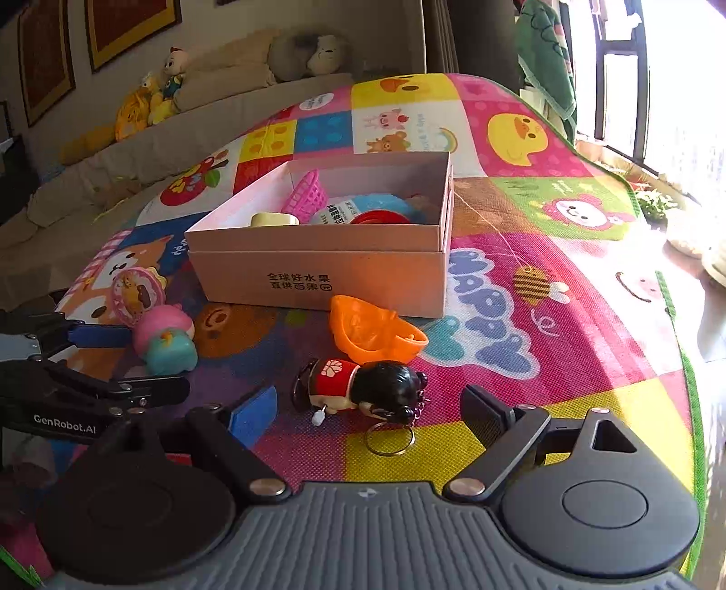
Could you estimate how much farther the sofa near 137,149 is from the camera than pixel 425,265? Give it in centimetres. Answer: 100.3 cm
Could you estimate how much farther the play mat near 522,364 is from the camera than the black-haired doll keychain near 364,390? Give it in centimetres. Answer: 4.1 cm
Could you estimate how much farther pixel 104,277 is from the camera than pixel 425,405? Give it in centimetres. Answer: 19.2 cm
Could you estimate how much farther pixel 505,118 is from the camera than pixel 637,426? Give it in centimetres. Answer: 36.8 cm
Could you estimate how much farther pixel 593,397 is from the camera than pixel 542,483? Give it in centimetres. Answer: 10.3 cm
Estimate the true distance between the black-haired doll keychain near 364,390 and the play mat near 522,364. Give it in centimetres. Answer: 10.2 cm
